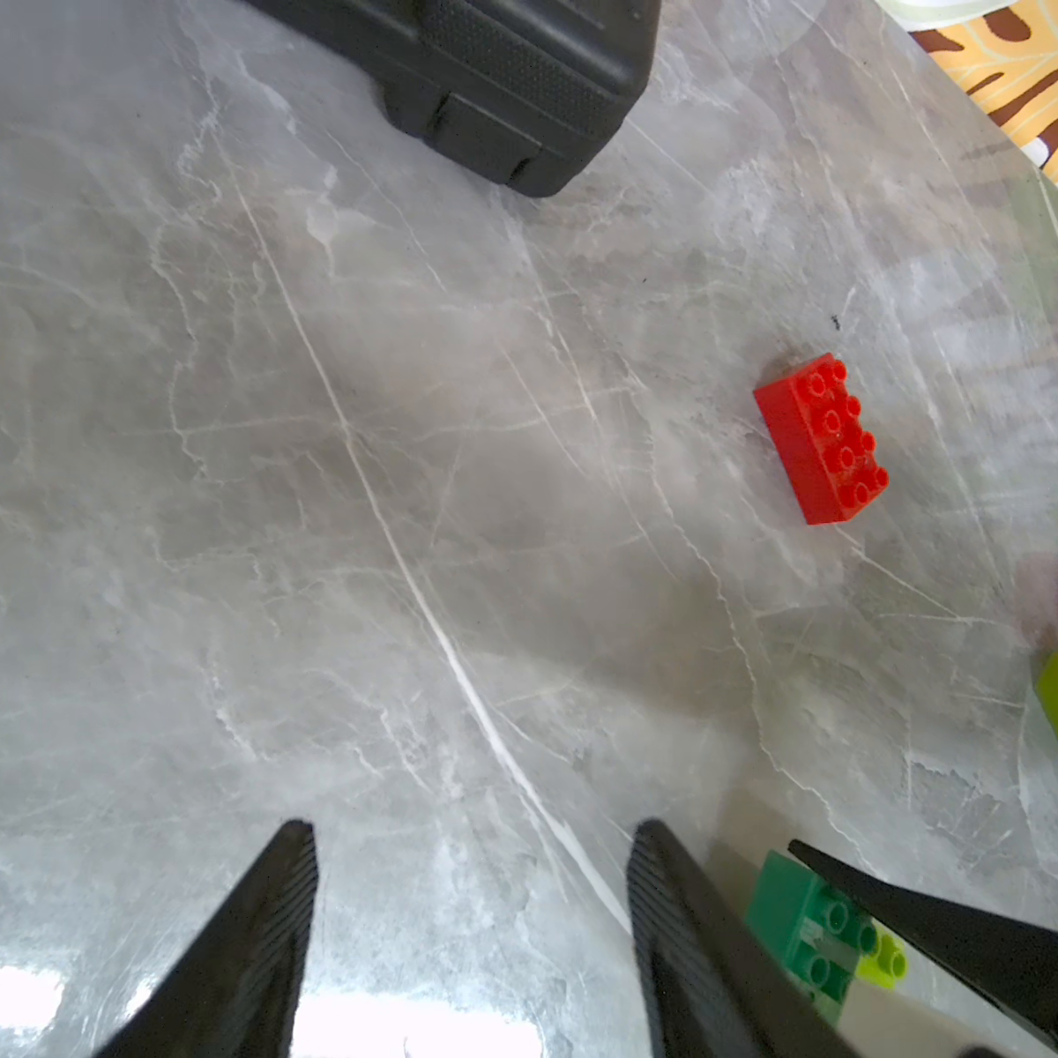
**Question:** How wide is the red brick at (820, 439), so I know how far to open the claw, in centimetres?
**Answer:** It measures about 3.8 cm.

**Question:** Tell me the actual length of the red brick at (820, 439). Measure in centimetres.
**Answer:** Maybe 6.4 cm.

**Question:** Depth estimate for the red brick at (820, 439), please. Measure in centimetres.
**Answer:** It's 25.6 cm away.

